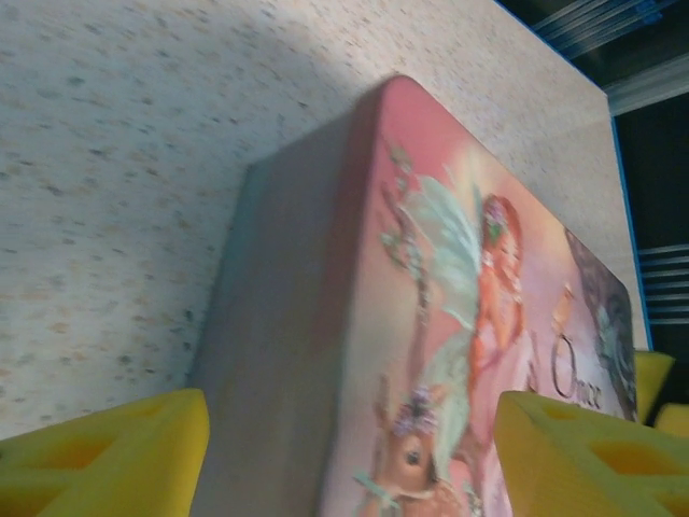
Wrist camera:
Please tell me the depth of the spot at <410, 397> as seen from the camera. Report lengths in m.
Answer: Around 0.111 meters
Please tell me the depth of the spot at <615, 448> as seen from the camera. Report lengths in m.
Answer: Around 0.070 meters
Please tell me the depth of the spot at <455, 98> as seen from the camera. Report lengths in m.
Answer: Around 0.324 meters
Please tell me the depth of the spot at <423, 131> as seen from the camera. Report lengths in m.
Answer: Around 0.132 meters
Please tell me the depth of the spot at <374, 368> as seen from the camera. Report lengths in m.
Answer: Around 0.104 meters
